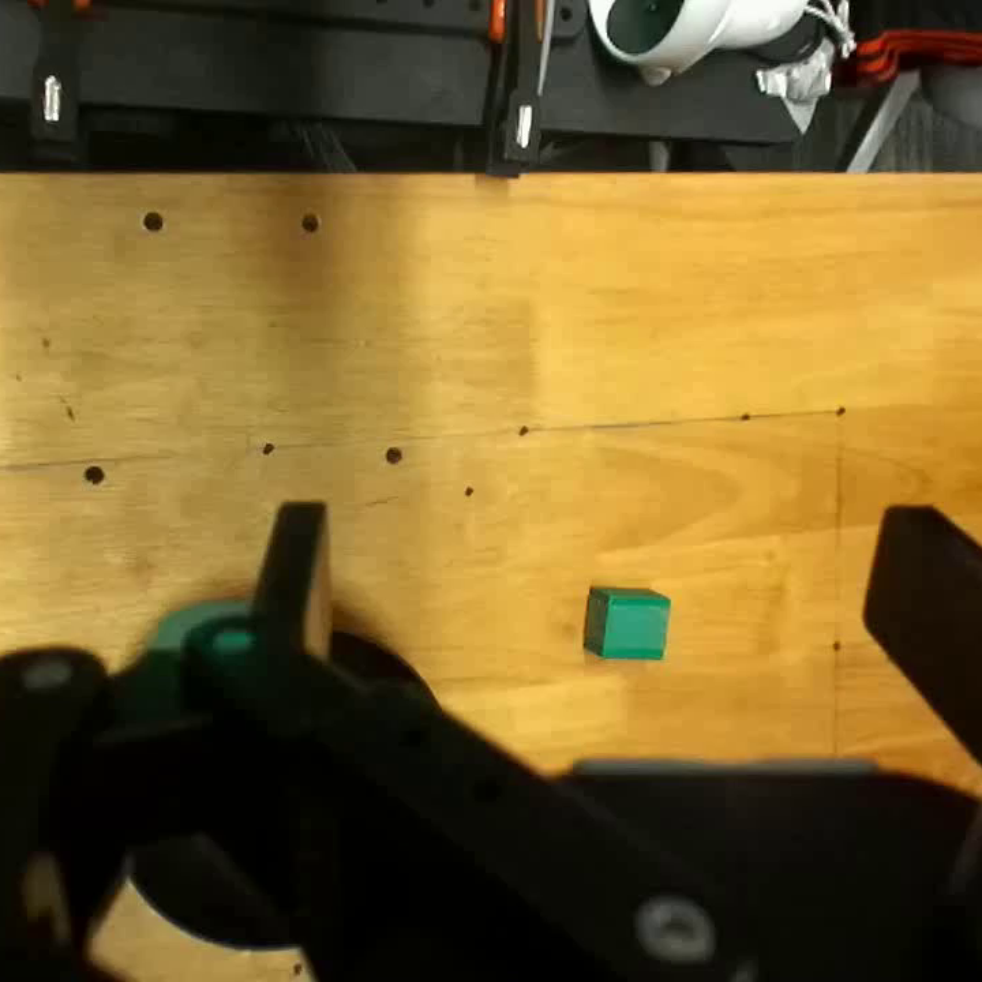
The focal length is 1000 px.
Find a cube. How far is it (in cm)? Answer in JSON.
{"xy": [629, 625], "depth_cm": 63.1}
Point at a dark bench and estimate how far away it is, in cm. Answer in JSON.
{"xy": [311, 68], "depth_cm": 57.5}
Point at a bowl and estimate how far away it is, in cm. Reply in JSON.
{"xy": [210, 892], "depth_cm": 49.9}
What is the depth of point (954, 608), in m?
0.137
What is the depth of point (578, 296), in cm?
62.3
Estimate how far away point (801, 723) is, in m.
0.694
